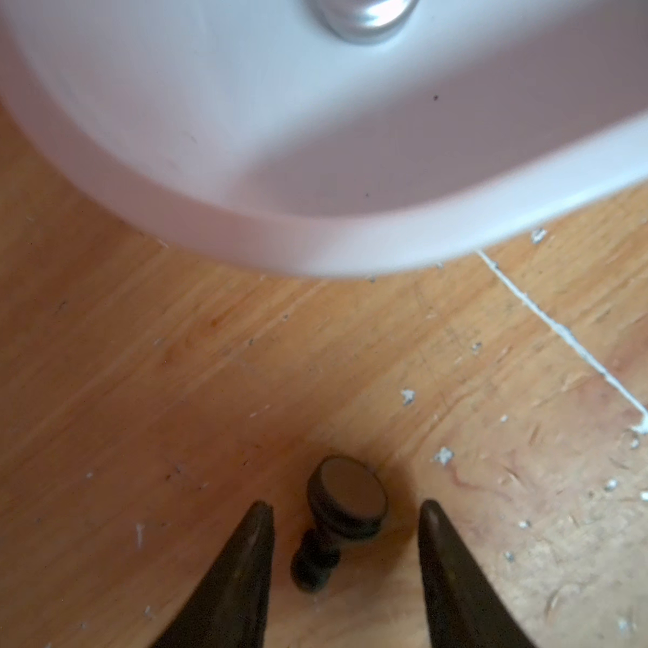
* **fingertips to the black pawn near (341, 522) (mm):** 12
